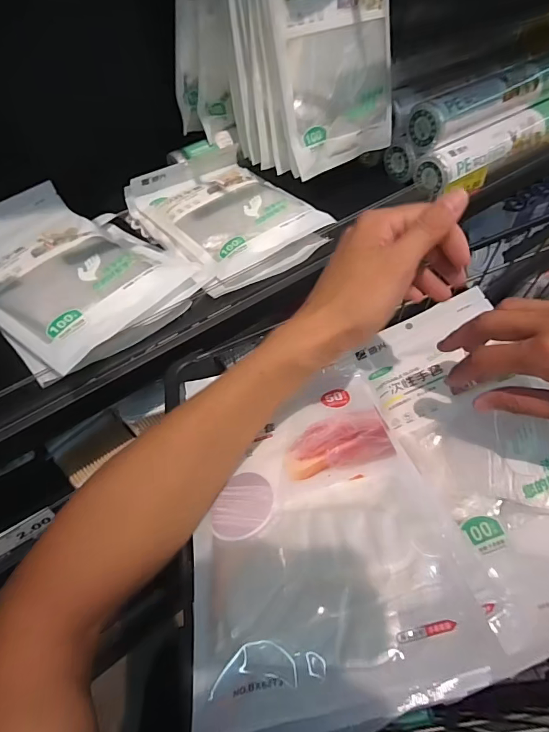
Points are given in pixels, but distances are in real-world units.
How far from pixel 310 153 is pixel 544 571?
468 mm

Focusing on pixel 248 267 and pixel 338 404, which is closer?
pixel 338 404

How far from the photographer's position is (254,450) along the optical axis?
1.119 feet

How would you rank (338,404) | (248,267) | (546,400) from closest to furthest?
(546,400), (338,404), (248,267)

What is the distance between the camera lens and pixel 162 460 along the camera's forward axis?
0.265 metres

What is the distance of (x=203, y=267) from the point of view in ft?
1.516

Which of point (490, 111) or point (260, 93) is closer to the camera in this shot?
point (260, 93)

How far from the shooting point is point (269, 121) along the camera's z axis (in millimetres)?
490

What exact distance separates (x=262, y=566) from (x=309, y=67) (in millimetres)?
488

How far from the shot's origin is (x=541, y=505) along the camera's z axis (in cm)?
31.2

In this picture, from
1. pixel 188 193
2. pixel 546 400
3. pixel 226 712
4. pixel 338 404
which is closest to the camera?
pixel 226 712

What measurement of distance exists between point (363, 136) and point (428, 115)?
0.314 ft

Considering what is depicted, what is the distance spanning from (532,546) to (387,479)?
0.393 ft

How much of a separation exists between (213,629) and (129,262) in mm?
338

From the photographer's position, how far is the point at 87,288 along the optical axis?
401mm

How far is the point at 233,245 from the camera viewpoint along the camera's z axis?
462mm

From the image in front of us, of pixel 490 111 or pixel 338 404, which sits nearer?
pixel 338 404

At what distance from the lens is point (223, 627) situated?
0.253 metres

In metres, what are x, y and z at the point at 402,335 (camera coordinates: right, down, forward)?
(0.141, -0.033, 0.455)

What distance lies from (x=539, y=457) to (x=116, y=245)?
457 mm

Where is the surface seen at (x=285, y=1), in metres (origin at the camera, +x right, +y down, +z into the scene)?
(0.010, -0.360, 0.401)

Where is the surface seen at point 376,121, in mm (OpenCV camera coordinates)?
(129, -309, 515)

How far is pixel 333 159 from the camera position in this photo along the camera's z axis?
51.2 cm
